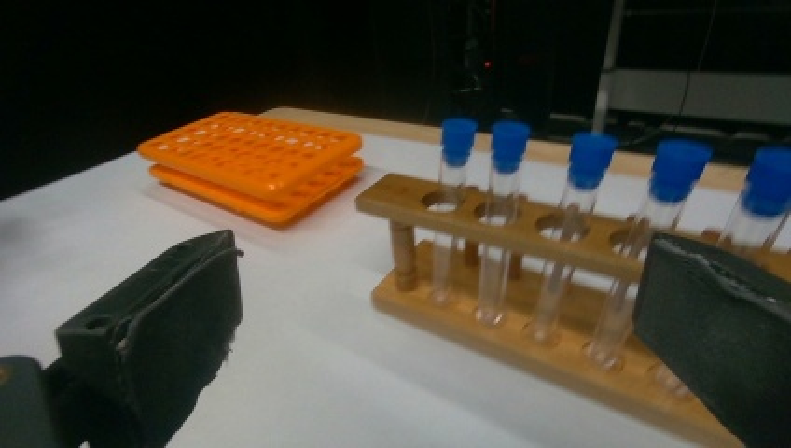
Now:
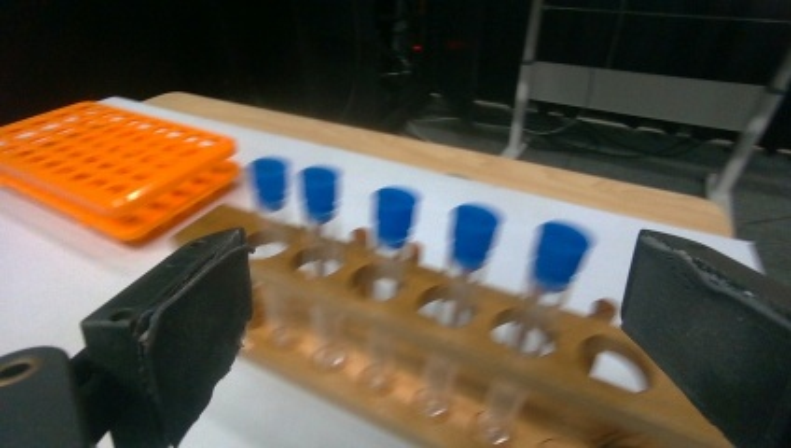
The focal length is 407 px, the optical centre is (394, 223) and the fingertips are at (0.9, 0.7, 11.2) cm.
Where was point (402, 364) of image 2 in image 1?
[564, 323]
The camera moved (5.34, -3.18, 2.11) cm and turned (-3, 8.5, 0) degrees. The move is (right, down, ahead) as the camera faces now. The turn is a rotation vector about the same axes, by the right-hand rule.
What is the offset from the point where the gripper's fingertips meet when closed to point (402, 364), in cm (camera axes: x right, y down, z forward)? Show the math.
Match in image 1: (564, 323)
Lens distortion: small
With the camera's turn undone = (564, 323) rotated by (3, -8.5, 0) degrees = (495, 296)
Disparity in x = 495 − 402 = 93 px
Pixels from centre = 495 − 394 = 101 px
Depth = (focal length × move right − pixels from centre × move ahead) / disparity = (407 × 5.34 − 101 × 2.11) / 93 = (2173.38 − 213.11) / 93 = 1960.27 / 93 = 21.1 cm
Right of the camera = (x − centre x) × depth / focal length = (402 − 394) × 21.1 / 407 = 0.4 cm
Down from the camera = (y − centre y) × depth / focal length = (364 − 223) × 21.1 / 407 = 7.3 cm
From the fingertips = (right, down, depth) − fingertips = (0.4, 7.3, 21.1) − (0.9, 0.7, 11.2) = (-0.5, 6.6, 9.9) cm
Between the fingers? no
